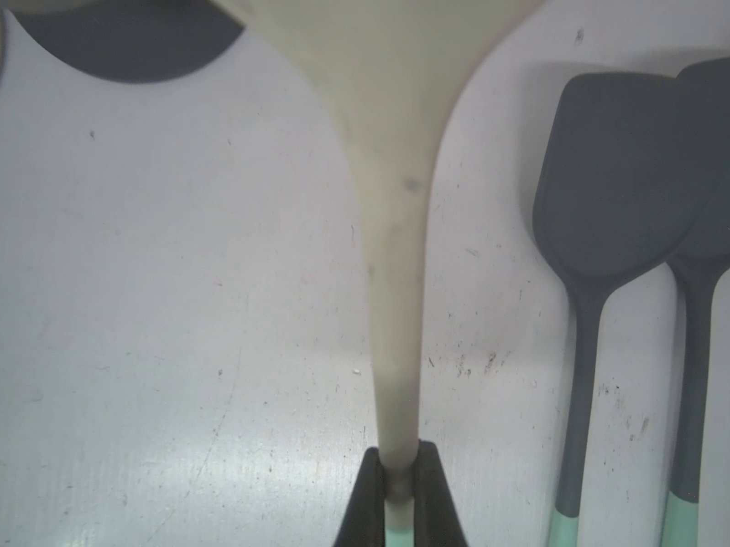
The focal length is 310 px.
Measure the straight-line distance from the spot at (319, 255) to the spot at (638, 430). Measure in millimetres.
Somewhere around 209 mm.
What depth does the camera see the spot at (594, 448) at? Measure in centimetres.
I'd estimate 17.1 cm.
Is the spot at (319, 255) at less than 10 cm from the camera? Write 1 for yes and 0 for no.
0
